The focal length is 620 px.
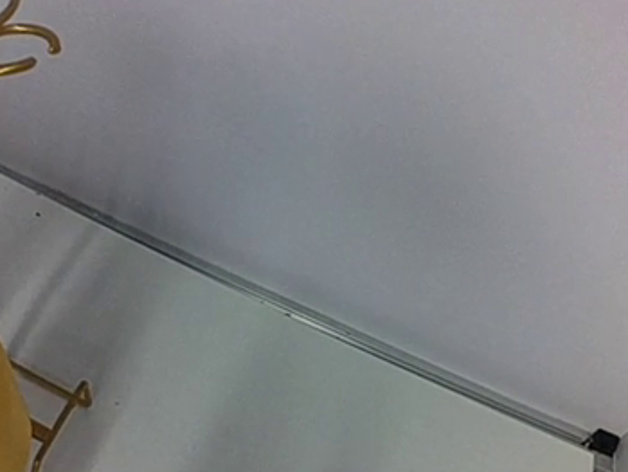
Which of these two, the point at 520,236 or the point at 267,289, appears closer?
the point at 520,236

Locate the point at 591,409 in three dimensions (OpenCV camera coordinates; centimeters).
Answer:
(28.9, 17.9, 58.4)

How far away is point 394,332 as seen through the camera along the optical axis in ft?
1.961

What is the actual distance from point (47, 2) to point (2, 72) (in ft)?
1.185

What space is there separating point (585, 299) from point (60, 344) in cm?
45.3

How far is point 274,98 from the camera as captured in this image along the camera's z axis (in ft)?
1.582

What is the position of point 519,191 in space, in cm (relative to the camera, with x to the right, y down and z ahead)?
(15.9, -3.6, 46.5)

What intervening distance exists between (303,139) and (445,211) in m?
0.129

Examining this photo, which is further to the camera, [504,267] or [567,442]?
[567,442]

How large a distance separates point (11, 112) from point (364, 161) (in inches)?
14.32

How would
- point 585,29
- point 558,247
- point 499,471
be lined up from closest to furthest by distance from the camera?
point 585,29
point 558,247
point 499,471

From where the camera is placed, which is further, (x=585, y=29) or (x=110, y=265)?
(x=110, y=265)

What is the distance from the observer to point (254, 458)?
0.464 m

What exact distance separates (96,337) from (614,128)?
441 millimetres

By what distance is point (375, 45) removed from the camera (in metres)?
0.430

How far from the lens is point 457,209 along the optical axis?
1.617ft

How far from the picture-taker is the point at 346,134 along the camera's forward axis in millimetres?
484

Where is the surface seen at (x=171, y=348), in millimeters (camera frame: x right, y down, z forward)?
(-122, 94, 514)

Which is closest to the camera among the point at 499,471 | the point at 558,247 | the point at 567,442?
the point at 558,247

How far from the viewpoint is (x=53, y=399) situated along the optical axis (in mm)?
447

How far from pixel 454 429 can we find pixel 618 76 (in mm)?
340

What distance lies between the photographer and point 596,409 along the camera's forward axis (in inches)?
22.89

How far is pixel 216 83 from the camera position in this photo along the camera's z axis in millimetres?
490
